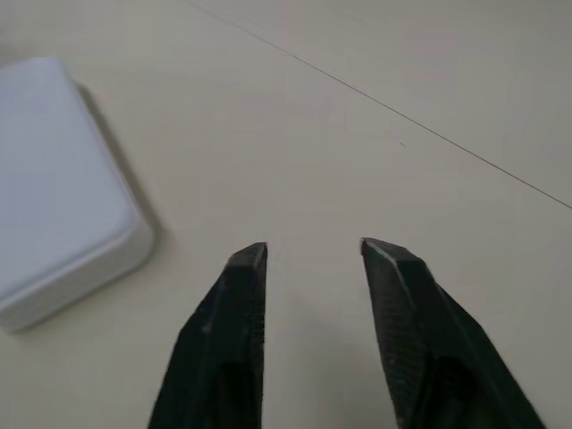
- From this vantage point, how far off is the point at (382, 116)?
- The camera is 247 mm from the point at (382, 116).
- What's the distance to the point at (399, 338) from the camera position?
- It's 70 mm away.
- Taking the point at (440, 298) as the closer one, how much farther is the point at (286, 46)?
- My estimate is 248 mm.
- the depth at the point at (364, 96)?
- 264 mm.
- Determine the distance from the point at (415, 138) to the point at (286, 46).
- I'd say 154 mm.
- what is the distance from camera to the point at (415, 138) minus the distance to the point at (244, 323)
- by 170 mm
